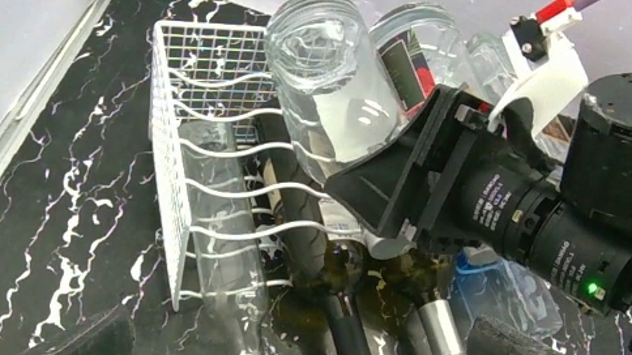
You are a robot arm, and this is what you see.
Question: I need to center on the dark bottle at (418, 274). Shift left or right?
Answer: Right.

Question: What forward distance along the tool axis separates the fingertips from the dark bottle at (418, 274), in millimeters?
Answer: 232 millimetres.

